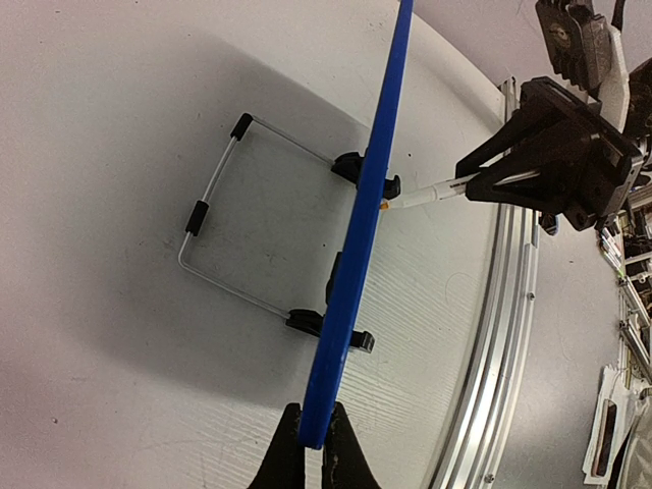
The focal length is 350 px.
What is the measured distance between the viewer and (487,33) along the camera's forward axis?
0.53 metres

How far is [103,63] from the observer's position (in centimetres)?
26.1

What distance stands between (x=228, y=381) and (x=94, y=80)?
0.29 meters

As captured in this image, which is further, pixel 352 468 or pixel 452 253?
pixel 452 253

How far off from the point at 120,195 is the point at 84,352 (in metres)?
0.12

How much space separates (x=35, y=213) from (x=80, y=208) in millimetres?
40

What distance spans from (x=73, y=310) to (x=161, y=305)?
0.07 metres

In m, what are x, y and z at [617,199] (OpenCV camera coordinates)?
(0.187, -0.024, 0.158)

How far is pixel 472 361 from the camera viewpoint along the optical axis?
0.34m

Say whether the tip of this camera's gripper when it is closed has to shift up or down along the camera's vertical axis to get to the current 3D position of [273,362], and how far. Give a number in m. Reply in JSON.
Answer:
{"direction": "down", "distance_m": 0.043}

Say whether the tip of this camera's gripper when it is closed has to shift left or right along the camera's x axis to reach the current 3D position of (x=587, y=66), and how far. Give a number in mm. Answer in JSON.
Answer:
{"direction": "right", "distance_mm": 139}

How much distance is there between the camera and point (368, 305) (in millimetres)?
306

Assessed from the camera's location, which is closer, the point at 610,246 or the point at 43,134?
the point at 43,134

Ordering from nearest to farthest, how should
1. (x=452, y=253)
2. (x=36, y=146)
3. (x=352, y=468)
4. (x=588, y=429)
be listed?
(x=352, y=468) → (x=36, y=146) → (x=452, y=253) → (x=588, y=429)

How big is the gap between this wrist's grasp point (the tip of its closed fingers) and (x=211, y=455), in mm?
177

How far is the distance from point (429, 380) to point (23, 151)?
424mm

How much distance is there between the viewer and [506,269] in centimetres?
40.2

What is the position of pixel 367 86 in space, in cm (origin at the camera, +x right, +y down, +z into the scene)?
(6.2, -18.9, 40.1)

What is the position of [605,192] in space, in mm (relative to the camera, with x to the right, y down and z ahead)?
(177, -28, 161)

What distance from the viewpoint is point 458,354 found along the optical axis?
0.34 m

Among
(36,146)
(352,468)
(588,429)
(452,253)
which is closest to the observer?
(352,468)

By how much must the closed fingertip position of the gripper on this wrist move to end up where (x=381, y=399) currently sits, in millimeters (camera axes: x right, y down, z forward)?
(57, 92, 189)

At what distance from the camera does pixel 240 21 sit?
349mm

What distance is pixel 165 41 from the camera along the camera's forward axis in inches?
11.74

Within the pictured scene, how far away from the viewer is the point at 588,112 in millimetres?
164

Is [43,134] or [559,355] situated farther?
[559,355]

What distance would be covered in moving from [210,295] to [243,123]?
0.16 m
